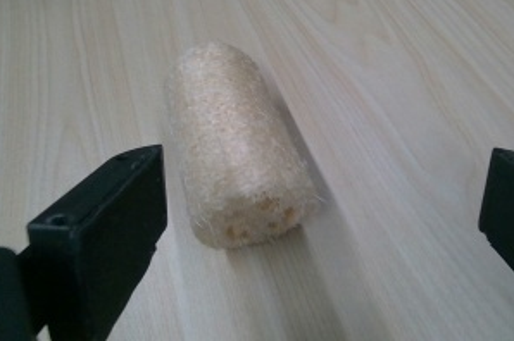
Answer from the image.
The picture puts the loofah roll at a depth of 12.4 cm.
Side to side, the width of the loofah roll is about 4.2 cm.
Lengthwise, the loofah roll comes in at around 8.6 cm.
